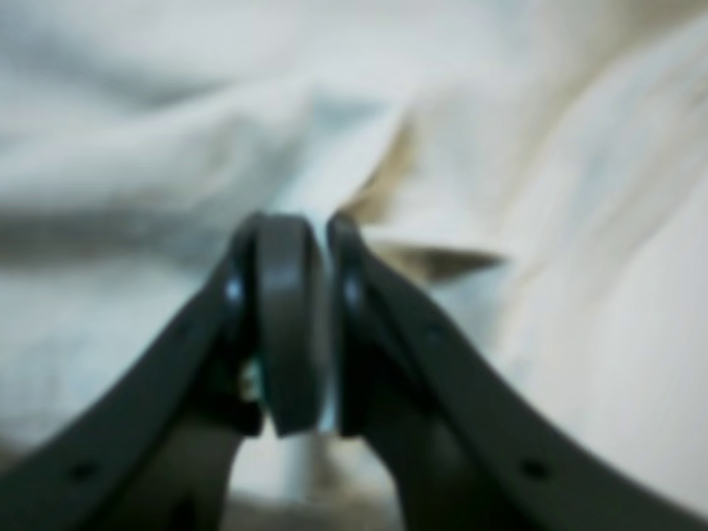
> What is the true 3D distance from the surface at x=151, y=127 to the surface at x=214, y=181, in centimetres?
1.7cm
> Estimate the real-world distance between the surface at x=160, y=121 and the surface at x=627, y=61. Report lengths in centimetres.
11.0cm
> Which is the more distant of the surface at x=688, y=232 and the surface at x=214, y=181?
The surface at x=688, y=232
